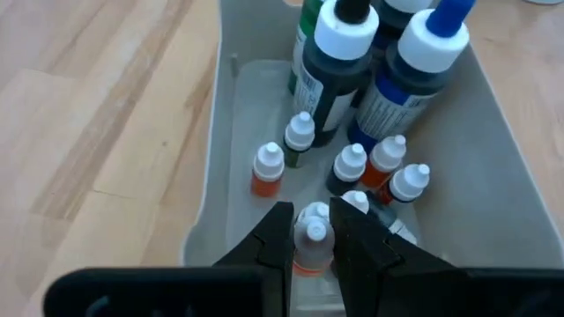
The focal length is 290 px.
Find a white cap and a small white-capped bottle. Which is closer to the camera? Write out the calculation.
White cap: at (344, 39), depth: about 12.3 cm
Small white-capped bottle: at (300, 128), depth: about 16.0 cm
Depths: 12.3 < 16.0
Closer: white cap
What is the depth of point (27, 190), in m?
0.17
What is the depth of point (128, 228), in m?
0.17
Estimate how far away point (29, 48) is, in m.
0.22
